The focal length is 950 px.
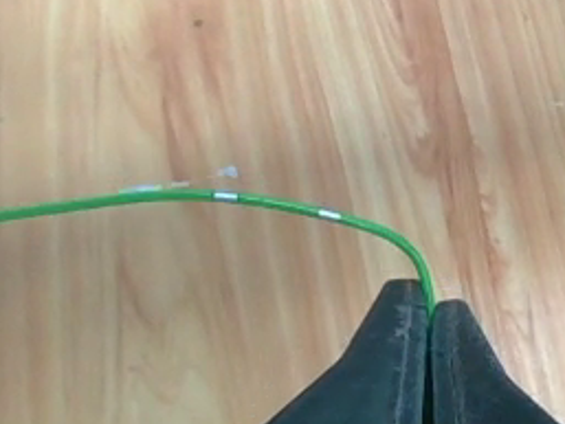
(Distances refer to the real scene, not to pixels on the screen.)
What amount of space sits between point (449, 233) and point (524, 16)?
0.097m

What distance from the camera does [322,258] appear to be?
33.7 centimetres

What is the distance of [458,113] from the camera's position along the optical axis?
0.351 metres

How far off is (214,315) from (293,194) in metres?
0.051

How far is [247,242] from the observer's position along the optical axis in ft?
1.121

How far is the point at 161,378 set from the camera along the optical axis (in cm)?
32.7

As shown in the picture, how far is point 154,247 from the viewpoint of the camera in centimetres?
34.5

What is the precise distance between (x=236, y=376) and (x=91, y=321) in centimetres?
5.4

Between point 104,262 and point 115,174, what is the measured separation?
33 mm

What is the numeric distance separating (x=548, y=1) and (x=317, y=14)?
92mm

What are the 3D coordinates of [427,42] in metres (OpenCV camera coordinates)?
(0.057, -0.066, 0.364)

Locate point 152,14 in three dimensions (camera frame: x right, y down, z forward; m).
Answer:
(-0.049, -0.077, 0.381)

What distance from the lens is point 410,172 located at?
0.345 metres

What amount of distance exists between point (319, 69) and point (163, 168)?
0.227 ft

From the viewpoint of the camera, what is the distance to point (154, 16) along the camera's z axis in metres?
0.380

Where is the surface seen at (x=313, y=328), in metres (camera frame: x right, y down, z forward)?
(0.012, 0.040, 0.328)

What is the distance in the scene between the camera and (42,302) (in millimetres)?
342

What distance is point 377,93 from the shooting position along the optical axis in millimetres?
358
